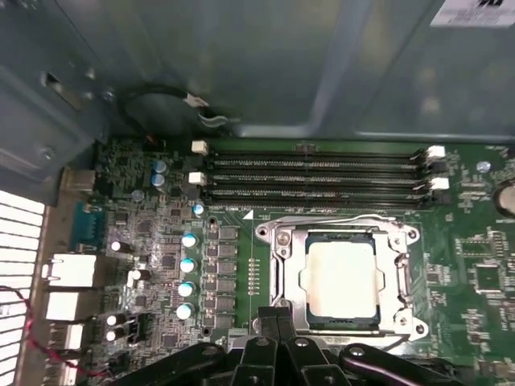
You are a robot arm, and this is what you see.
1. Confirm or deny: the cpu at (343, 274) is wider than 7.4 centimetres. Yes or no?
No.
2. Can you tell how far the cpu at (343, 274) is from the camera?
~19 centimetres.
